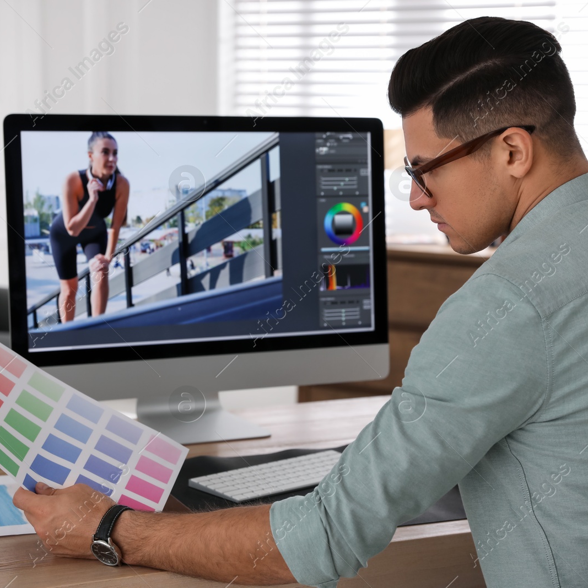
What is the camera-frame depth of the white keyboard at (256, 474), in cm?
124.0
